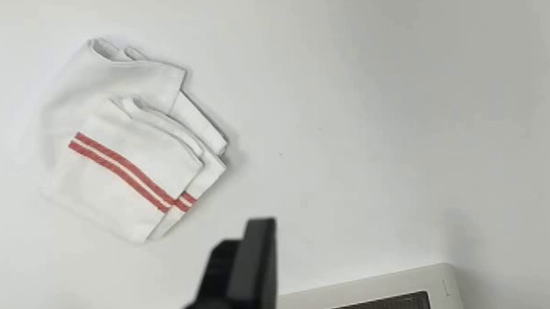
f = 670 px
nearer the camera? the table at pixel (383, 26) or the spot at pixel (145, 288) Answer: table at pixel (383, 26)
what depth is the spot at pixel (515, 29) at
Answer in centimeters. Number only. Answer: 69.8
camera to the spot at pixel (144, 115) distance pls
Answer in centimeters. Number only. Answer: 77.1
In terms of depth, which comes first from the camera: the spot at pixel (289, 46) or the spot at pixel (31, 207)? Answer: spot at pixel (289, 46)
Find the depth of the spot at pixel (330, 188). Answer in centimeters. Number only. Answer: 82.1
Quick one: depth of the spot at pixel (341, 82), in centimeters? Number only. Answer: 74.9
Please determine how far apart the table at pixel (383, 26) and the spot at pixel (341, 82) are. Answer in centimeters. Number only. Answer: 7.9
